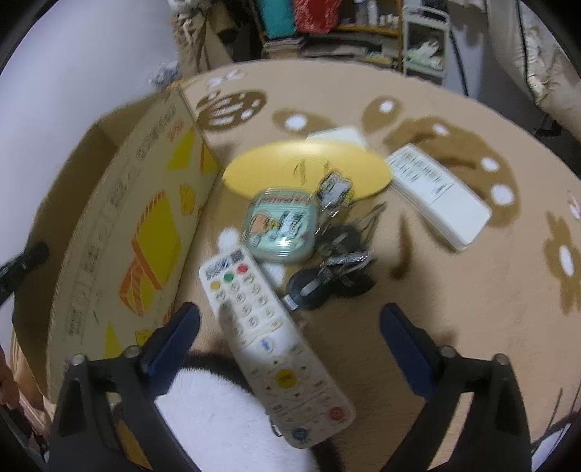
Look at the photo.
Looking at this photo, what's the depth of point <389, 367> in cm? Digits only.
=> 11.8
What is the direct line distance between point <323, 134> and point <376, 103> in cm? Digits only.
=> 12.2
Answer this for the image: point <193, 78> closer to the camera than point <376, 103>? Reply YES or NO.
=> NO
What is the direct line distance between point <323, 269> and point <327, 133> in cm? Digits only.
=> 12.9
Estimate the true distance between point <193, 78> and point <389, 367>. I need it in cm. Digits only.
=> 77.8
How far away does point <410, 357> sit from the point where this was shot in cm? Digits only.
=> 7.1
